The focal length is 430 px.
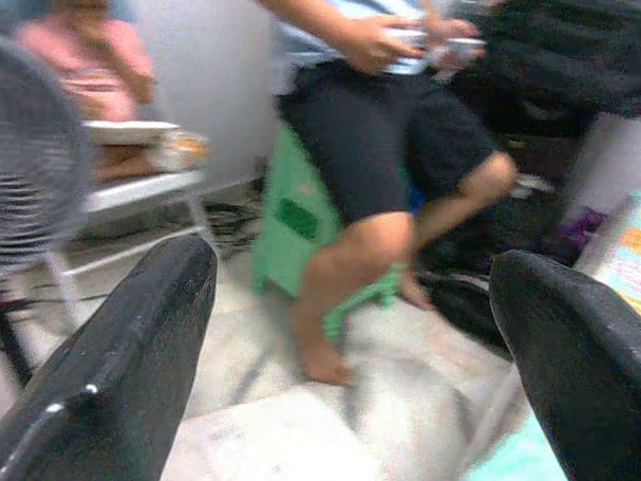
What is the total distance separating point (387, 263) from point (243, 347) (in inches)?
19.17

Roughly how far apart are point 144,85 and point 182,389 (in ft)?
3.659

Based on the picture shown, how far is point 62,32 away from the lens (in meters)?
0.967

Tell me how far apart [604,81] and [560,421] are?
1.247 metres

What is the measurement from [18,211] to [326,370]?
2.397 feet

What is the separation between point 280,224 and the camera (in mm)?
1146

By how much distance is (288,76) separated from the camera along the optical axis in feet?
3.024

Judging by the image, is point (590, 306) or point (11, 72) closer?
point (590, 306)

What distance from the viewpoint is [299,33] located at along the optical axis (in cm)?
87.5

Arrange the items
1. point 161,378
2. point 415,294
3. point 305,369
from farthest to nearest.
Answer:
point 415,294 → point 305,369 → point 161,378

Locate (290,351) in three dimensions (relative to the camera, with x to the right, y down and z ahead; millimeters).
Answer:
(-75, 284, 1101)

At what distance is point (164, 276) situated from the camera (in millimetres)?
77

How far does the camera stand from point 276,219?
1.157 m

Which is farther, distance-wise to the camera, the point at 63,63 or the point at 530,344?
the point at 63,63

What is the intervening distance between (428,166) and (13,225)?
2.719ft

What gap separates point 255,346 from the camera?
3.619ft

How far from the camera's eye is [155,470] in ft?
0.244

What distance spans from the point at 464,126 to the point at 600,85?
39.1 cm

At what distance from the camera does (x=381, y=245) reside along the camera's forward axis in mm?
793

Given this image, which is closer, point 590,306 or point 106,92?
point 590,306

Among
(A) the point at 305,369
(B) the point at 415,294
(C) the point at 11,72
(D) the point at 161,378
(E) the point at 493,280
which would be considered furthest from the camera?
(B) the point at 415,294

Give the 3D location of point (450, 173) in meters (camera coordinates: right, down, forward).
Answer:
(0.309, -0.158, 1.018)

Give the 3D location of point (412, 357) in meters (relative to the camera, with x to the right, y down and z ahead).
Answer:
(0.244, 0.312, 1.138)
